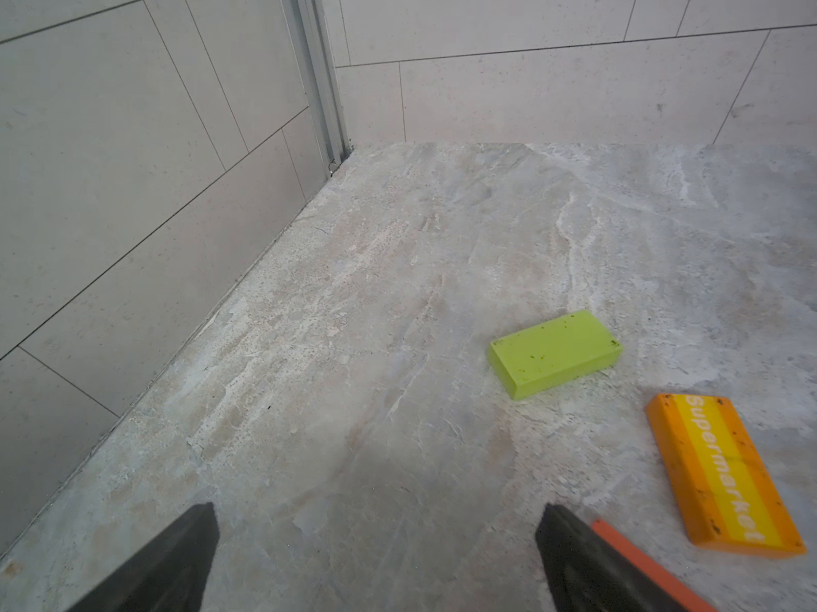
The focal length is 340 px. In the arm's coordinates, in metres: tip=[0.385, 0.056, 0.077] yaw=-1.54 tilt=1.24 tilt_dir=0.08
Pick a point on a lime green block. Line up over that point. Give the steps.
Lime green block: at (568, 347)
Where the gripper would land: (401, 579)
Offset right in the picture ≈ 0.098 m
Offset up in the picture ≈ 0.089 m
Picture right, in the arm's axes = (cos(yaw), sin(yaw)) = (cos(-1.54), sin(-1.54)) = (0.031, -1.000)
Picture up, in the arm's axes = (-sin(yaw), cos(yaw)) = (1.000, 0.031)
Move = offset right · picture right + offset up · picture up = 0.098 · (0.031, -1.000) + 0.089 · (1.000, 0.031) = (0.092, -0.095) m
Goal = tip + move = (0.385, 0.056) + (0.092, -0.095) = (0.477, -0.039) m
Length of the move = √(0.092² + (-0.095)²) = 0.132 m
Lined up to begin with (within 0.02 m)? 0.132 ≥ 0.02, so no
